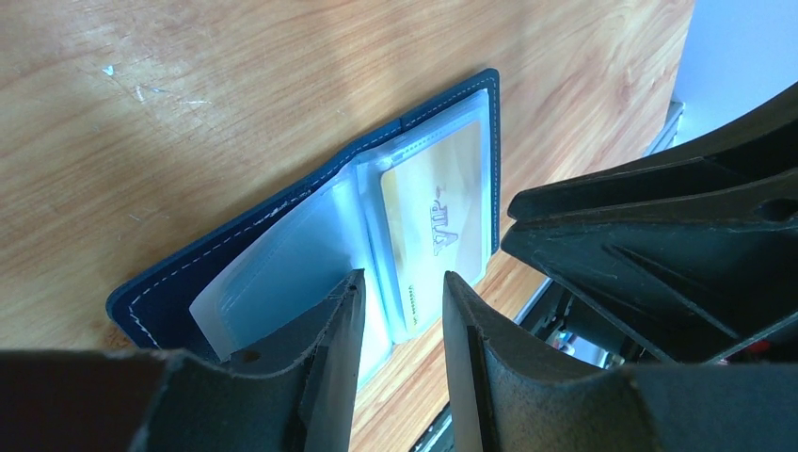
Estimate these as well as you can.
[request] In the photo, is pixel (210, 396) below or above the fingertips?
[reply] Below
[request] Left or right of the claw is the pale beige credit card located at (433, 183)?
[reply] Right
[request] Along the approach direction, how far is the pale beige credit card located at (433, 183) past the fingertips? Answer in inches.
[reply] 1.2 inches
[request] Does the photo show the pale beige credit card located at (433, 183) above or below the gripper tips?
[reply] Above
